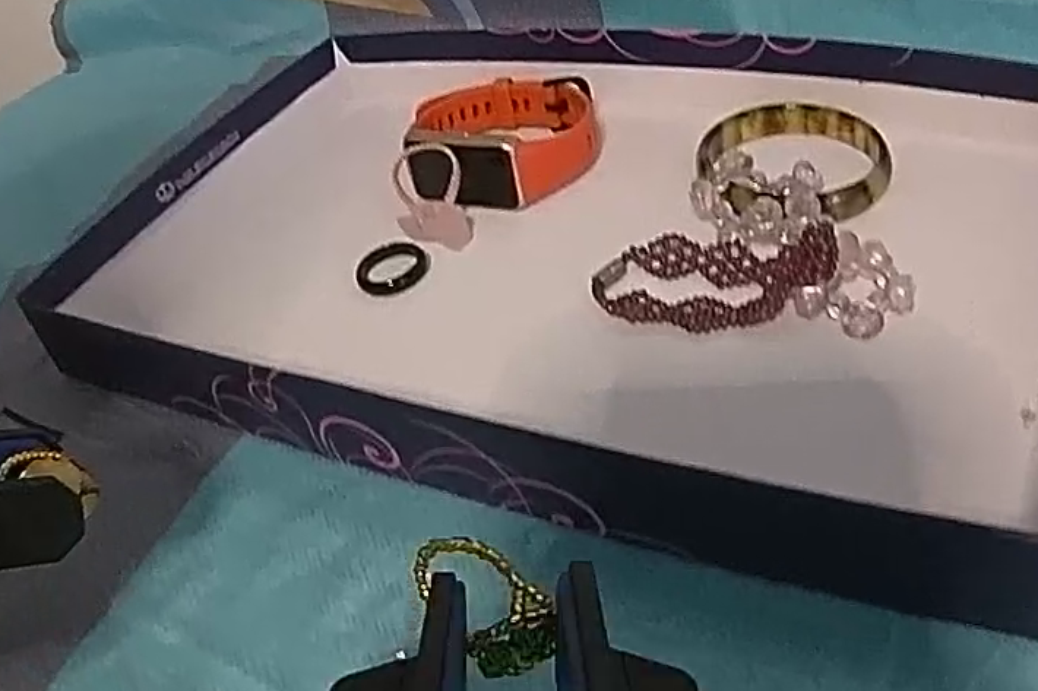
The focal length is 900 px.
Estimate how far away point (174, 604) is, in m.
0.199
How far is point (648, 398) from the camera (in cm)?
21.3
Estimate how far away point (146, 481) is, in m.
0.233
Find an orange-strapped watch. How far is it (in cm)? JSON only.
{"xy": [502, 142], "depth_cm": 27.0}
